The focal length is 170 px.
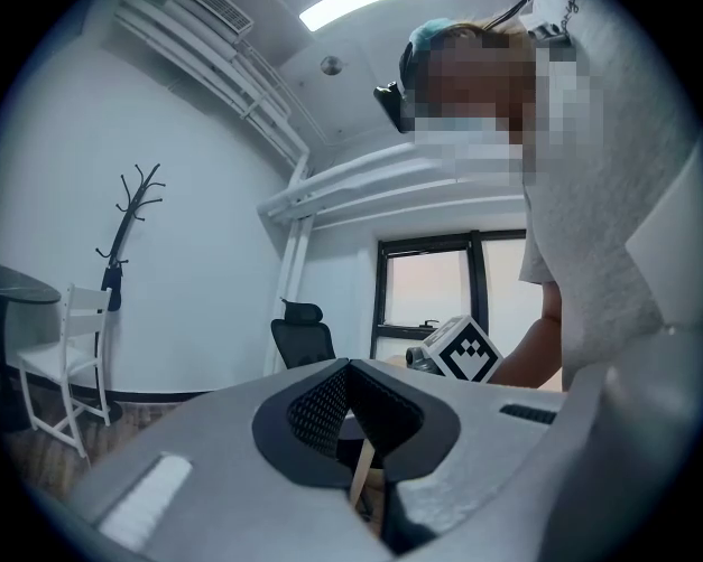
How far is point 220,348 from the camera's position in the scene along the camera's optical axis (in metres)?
1.26

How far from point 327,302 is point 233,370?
115.4 centimetres

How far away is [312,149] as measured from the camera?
2.02m

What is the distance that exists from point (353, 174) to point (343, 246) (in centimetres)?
72.4

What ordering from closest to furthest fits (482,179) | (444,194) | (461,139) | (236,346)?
(461,139) → (482,179) → (444,194) → (236,346)

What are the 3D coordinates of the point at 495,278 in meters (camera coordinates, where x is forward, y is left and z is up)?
(1.230, -1.260, 0.014)

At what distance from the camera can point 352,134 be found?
1863 mm

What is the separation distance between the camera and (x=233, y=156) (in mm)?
1356

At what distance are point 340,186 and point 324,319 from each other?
1.24m

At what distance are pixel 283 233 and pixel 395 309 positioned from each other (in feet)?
5.35

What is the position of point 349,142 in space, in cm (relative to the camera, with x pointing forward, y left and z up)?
(186.7, 2.0, 186.0)

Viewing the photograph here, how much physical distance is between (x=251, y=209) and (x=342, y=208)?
3.378 feet

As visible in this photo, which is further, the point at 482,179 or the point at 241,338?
the point at 241,338

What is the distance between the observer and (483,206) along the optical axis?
3.569ft

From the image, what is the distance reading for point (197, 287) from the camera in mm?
1143

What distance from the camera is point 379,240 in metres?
1.70

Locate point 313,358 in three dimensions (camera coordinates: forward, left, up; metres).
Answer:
(0.926, 0.220, -0.457)

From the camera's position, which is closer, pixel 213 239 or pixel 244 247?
pixel 213 239

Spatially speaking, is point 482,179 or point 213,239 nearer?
point 482,179

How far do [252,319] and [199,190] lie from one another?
1378 mm

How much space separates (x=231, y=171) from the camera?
4.479 feet

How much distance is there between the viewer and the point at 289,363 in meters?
0.79

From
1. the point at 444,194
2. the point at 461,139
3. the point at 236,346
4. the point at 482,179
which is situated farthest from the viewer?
the point at 236,346
